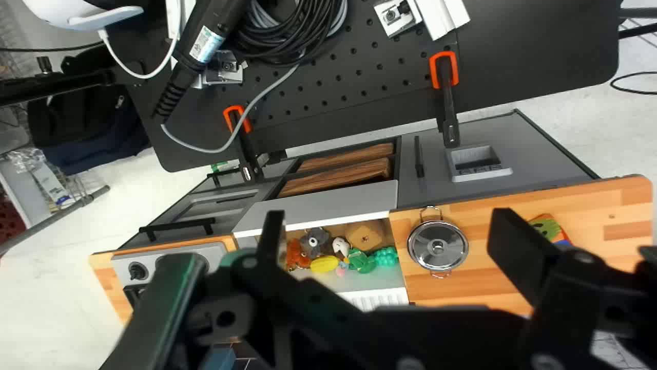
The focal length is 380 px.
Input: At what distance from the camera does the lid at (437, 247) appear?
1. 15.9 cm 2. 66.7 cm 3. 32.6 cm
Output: 2. 66.7 cm
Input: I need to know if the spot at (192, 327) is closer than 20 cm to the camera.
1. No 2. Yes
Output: 2. Yes
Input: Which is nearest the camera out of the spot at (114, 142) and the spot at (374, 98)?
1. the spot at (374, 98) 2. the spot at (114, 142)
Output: 1. the spot at (374, 98)
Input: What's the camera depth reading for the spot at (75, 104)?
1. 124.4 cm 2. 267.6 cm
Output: 1. 124.4 cm
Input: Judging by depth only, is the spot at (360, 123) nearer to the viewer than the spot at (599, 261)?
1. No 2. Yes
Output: 1. No
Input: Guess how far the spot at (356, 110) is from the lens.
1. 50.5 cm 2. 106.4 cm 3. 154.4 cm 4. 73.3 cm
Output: 1. 50.5 cm
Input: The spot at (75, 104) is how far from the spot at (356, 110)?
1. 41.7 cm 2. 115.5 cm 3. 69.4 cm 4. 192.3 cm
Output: 2. 115.5 cm
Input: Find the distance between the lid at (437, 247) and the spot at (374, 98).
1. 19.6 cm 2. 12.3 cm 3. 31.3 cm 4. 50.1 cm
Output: 3. 31.3 cm
